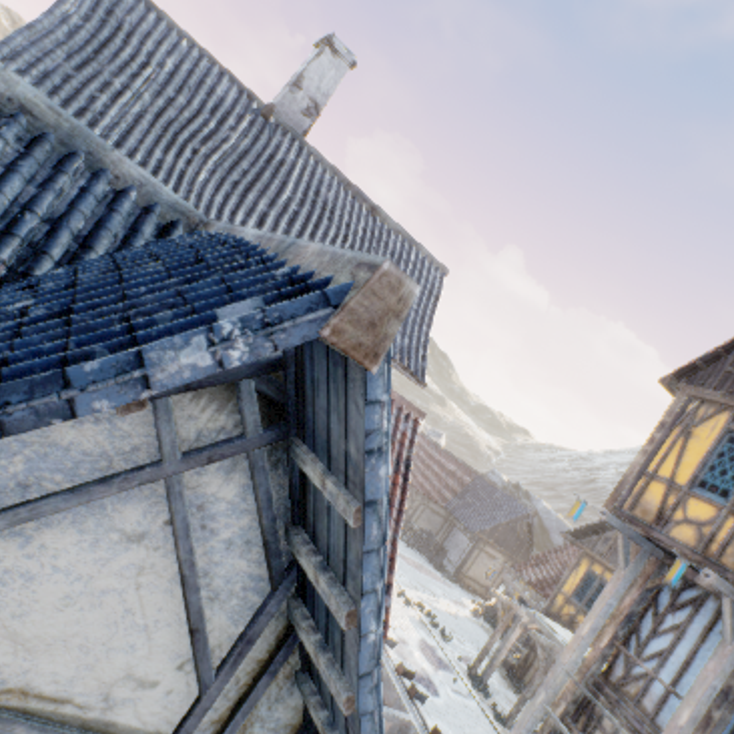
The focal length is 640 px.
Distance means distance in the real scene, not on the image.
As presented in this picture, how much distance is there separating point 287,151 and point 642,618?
496 inches

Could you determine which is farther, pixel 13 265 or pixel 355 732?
pixel 13 265

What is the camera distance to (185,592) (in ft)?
9.71

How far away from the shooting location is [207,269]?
9.71 ft

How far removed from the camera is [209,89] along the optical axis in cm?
1345

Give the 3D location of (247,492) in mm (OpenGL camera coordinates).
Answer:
(-547, -580, -3001)

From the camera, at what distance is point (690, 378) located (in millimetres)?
13318

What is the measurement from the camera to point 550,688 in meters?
12.8

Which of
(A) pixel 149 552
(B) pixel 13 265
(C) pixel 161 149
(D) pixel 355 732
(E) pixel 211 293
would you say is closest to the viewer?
(E) pixel 211 293

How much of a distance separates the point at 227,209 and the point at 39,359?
36.6ft

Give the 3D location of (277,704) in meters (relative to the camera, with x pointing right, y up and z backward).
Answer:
(-0.46, -1.75, -3.36)

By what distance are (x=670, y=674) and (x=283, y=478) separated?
39.4 feet

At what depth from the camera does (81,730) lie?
295cm

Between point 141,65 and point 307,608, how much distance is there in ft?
40.1

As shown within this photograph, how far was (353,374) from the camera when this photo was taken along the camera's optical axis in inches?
87.9

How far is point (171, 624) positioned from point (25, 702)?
2.12ft

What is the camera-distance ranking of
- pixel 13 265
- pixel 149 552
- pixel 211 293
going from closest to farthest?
pixel 211 293 → pixel 149 552 → pixel 13 265

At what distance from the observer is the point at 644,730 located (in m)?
11.4

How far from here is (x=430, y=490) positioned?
40828mm

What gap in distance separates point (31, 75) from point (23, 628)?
10.5 metres

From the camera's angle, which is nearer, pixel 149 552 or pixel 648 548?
pixel 149 552

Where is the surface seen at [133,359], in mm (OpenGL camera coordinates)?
(-659, 21, -1853)

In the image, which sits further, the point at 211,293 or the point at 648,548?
the point at 648,548
